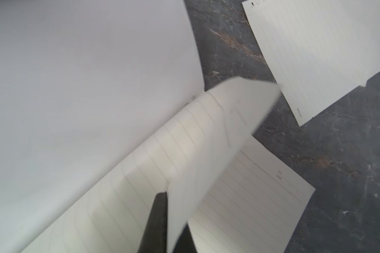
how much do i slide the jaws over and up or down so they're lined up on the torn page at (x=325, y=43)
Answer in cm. right by 14.2 centimetres; up by 5.6 centimetres
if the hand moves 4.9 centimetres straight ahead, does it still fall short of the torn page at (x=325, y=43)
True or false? true
